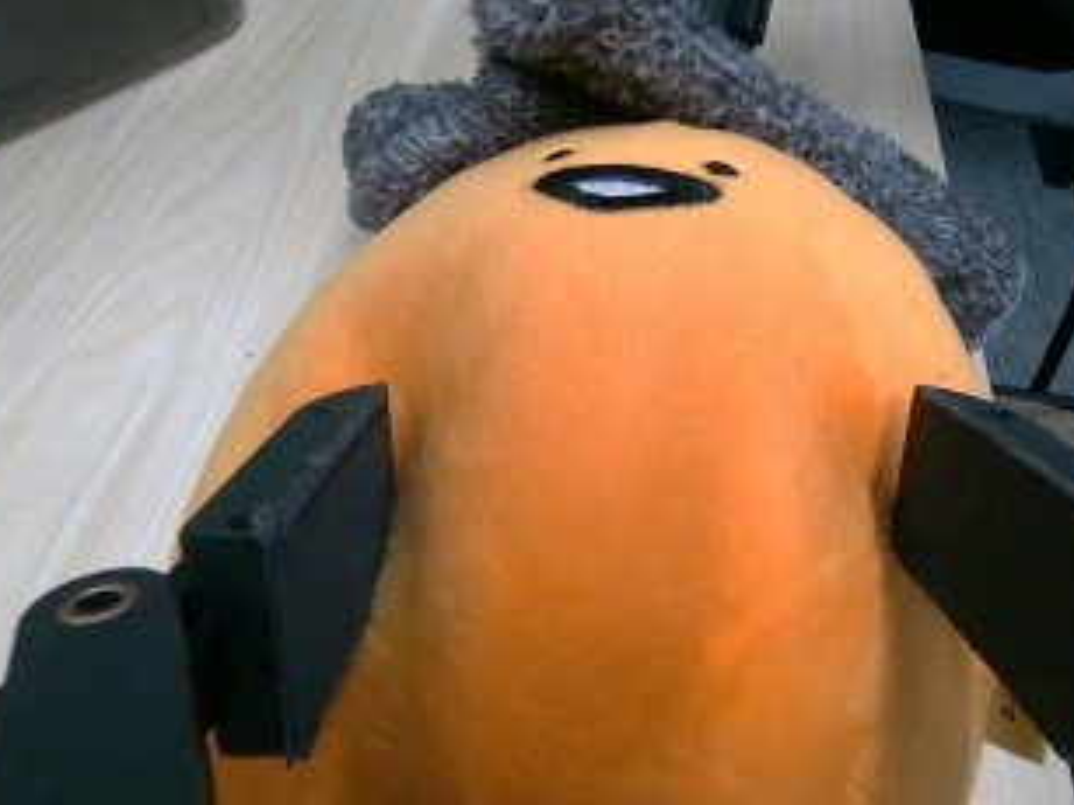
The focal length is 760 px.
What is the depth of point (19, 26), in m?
0.251
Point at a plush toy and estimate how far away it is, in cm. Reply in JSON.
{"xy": [669, 278], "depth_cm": 8.3}
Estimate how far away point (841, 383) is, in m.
0.084
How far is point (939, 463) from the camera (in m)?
0.082
